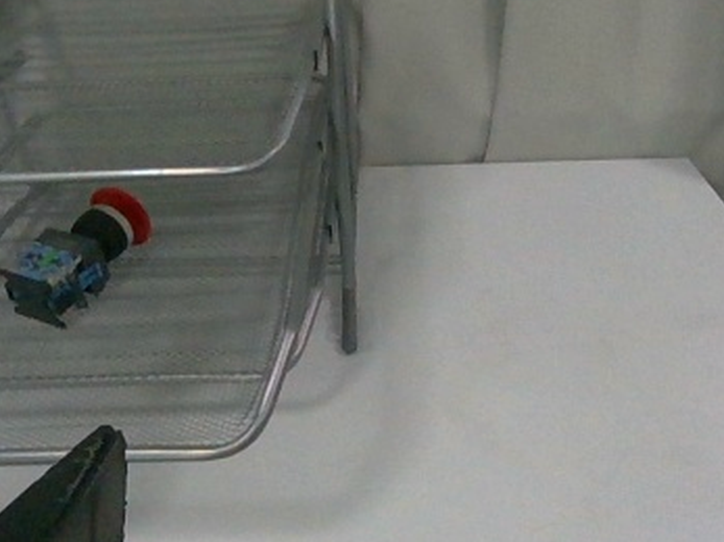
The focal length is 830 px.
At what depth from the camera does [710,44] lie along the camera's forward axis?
69.2 centimetres

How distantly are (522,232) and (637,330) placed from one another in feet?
0.44

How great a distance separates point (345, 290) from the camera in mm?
535

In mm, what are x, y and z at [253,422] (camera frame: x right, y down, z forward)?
(-43, 60, 333)

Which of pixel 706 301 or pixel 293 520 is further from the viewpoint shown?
pixel 706 301

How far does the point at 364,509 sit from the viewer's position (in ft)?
1.40

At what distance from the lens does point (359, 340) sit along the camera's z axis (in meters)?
0.54

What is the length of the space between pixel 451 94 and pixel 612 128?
150 mm

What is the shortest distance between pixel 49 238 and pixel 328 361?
0.18m

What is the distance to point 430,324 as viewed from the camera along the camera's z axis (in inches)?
21.75

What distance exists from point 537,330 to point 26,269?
314 millimetres

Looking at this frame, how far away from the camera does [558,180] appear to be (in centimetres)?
71.1

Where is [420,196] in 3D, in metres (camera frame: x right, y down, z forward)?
(0.049, -0.062, 0.691)

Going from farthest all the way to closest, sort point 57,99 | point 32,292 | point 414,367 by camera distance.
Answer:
point 57,99
point 414,367
point 32,292

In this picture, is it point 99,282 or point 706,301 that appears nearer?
point 99,282

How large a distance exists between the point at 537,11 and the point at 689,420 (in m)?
0.36

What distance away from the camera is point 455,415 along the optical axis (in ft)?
1.58

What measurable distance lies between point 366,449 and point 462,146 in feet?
1.19

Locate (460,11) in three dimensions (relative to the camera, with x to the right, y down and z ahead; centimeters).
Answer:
(8.0, -21.1, 66.7)

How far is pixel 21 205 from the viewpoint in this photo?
576mm

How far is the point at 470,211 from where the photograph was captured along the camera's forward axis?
2.201 feet

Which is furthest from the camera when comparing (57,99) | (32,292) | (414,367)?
(57,99)

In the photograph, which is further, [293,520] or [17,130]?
[17,130]
